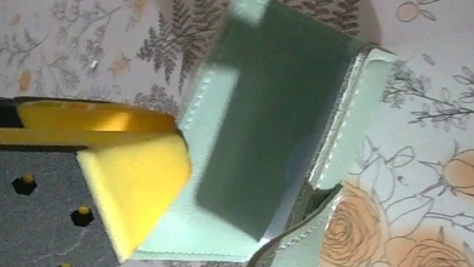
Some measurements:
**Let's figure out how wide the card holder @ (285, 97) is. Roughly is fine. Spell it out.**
Six centimetres.

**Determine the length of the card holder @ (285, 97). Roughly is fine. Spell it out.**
Ten centimetres.

